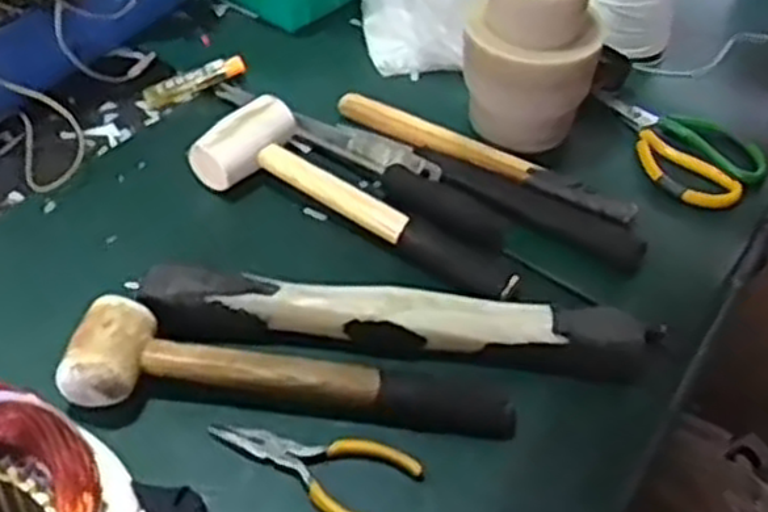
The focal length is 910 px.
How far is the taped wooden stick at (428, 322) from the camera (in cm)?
58.1
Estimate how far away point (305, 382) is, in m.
0.521
